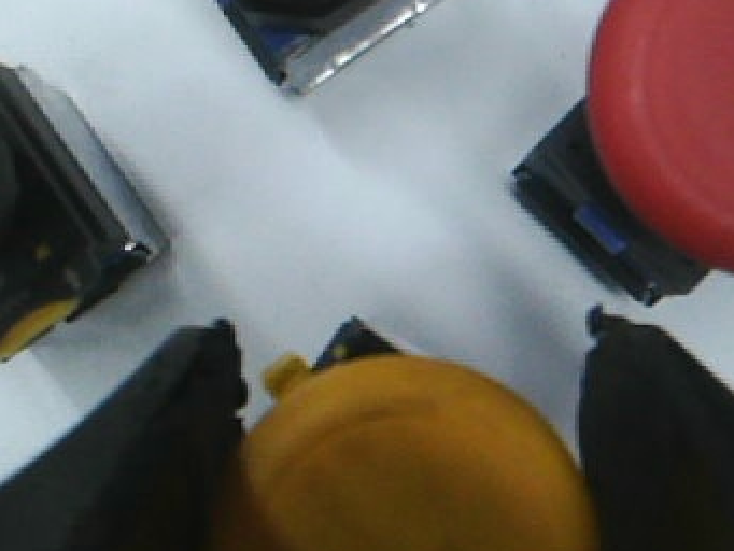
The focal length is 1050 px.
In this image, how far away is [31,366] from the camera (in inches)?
7.14

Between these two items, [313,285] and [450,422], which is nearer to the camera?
[450,422]

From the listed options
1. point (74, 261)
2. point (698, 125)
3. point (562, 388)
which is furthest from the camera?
point (562, 388)

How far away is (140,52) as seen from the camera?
7.14 inches

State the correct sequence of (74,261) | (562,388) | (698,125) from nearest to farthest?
(698,125) < (74,261) < (562,388)

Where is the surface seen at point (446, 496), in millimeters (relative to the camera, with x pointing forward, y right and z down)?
(107, 8, 21)

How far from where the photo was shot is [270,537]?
0.351 ft

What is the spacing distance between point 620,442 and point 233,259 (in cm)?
8.4

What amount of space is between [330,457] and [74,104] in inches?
3.89

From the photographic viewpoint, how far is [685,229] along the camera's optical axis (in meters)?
0.10

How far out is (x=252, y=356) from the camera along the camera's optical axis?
0.587 ft

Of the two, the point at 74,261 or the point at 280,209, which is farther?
the point at 280,209

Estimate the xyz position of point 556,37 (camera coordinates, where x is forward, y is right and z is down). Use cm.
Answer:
(17.7, 3.2, -4.1)

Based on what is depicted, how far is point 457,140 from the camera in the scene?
177 mm

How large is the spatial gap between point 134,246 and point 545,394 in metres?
0.07

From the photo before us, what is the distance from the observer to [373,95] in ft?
0.59

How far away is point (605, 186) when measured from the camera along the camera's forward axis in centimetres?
13.6

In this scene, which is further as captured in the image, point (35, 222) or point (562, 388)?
point (562, 388)

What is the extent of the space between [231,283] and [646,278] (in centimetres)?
6.9

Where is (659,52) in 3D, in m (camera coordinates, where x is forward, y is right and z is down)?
(0.102, 0.029, -0.022)

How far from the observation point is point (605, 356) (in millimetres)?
121

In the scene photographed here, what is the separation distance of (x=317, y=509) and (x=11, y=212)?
5.8 centimetres
